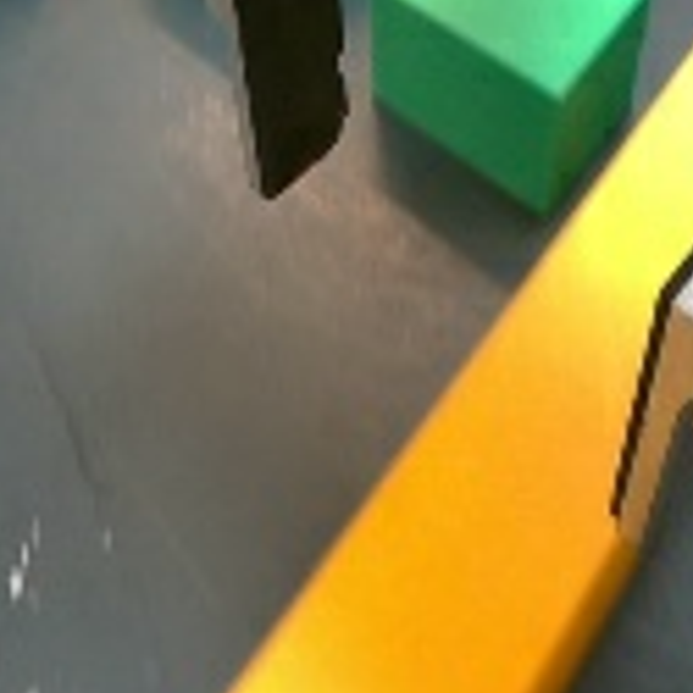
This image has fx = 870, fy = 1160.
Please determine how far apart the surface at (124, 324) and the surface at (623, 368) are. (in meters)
0.125

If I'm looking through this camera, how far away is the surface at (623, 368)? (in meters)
0.160

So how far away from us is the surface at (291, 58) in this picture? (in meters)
0.170

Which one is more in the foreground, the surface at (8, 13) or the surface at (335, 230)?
surface at (335, 230)

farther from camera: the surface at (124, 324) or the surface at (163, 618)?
surface at (124, 324)

